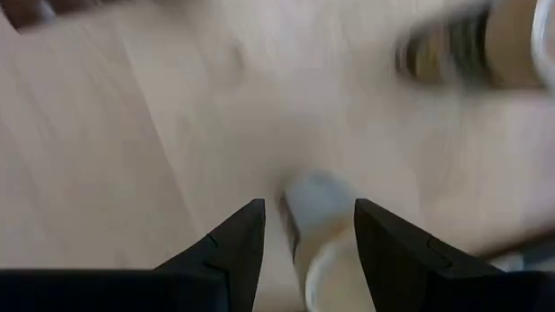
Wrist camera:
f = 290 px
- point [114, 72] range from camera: 20.1 centimetres
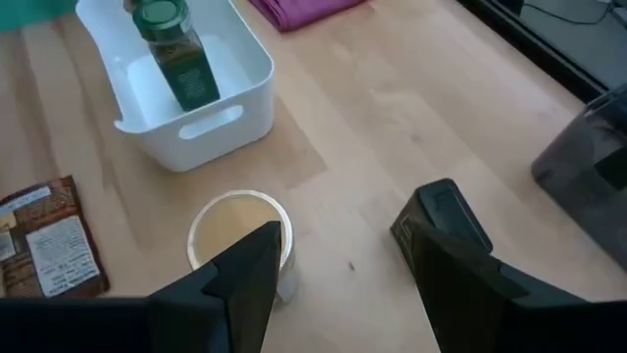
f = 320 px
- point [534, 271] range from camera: 27.5 centimetres
